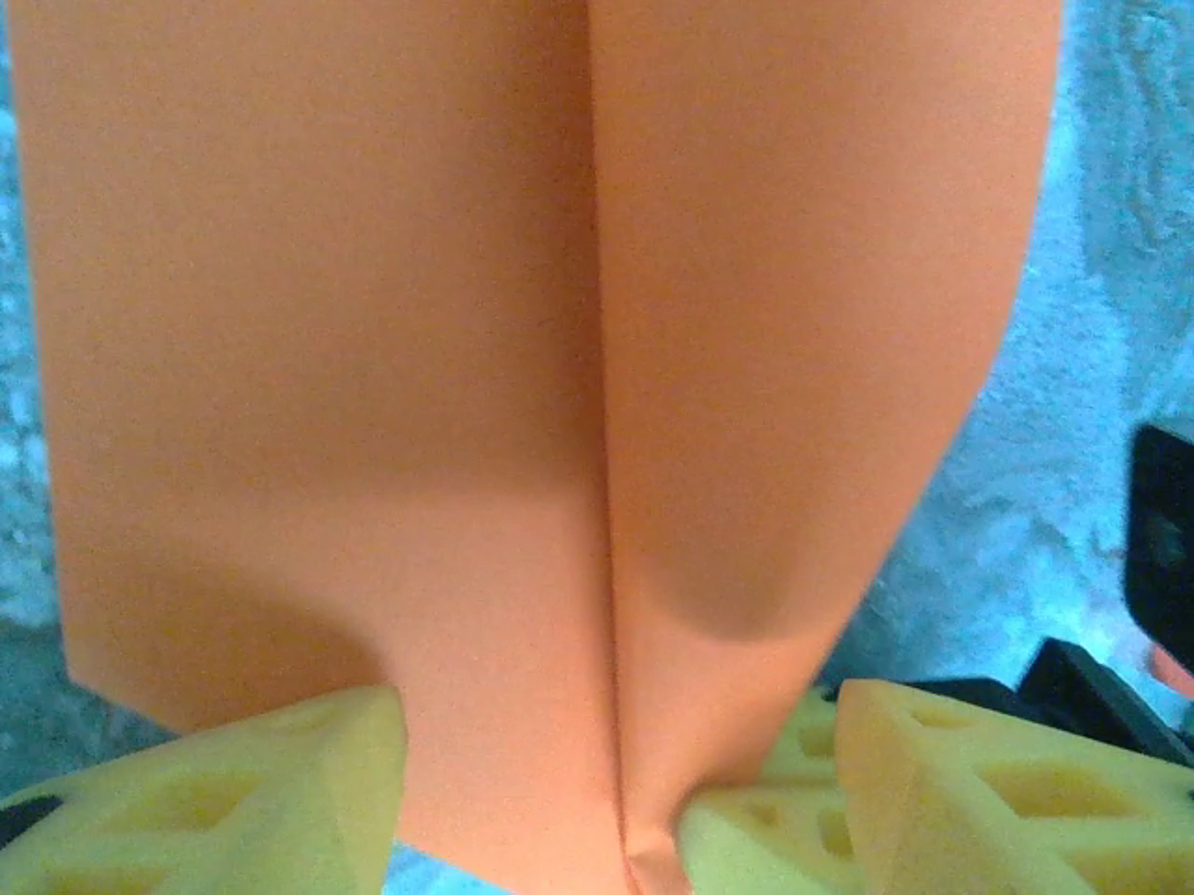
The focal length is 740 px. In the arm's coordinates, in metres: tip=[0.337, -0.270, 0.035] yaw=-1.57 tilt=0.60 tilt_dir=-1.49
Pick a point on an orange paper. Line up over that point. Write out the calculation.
Orange paper: pixel (349, 353)
Where the gripper would land: (545, 647)
Gap right in the picture ≈ -0.021 m
Gap up in the picture ≈ 0.048 m
Picture right, in the arm's axes = (cos(yaw), sin(yaw)) = (cos(-1.57), sin(-1.57)) = (0.001, -1.000)
Picture up, in the arm's axes = (-sin(yaw), cos(yaw)) = (1.000, 0.001)
Move = gap right × picture right + gap up × picture up = -0.021 × (0.001, -1.000) + 0.048 × (1.000, 0.001) = (0.048, 0.021) m
Target = tip + move = (0.337, -0.270) + (0.048, 0.021) = (0.385, -0.249) m
Distance to move = √(0.048² + 0.021²) = 0.052 m
Lined up before the move (within 0.02 m)? 0.052 ≥ 0.02, so no
